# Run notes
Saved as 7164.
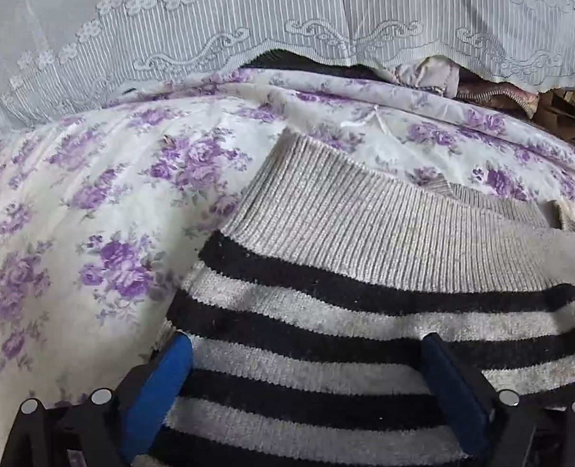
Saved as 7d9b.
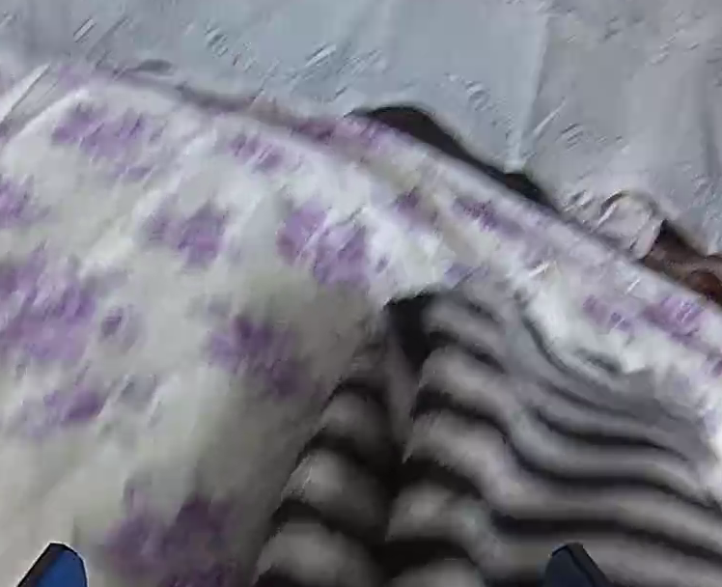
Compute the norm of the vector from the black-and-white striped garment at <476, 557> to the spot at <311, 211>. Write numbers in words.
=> Two hundred thirty-four millimetres.
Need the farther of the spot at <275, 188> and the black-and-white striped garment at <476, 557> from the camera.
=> The spot at <275, 188>.
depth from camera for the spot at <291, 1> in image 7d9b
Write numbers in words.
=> Four hundred sixty-six millimetres.
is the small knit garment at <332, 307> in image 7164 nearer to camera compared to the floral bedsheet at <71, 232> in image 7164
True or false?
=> True.
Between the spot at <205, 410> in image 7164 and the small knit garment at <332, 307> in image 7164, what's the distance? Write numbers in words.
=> Sixty-six millimetres.
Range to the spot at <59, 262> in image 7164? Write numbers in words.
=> One hundred thirty-seven millimetres.
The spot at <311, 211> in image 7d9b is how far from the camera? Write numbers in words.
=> Three hundred thirty-seven millimetres.
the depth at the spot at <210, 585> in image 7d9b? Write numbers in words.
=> One hundred fifty-two millimetres.
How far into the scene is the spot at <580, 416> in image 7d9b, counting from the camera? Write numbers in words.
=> Two hundred thirty millimetres.
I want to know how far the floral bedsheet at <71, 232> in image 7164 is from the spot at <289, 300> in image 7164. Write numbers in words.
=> One hundred fifty-one millimetres.
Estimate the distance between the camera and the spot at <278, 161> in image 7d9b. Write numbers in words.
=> Three hundred sixty-four millimetres.
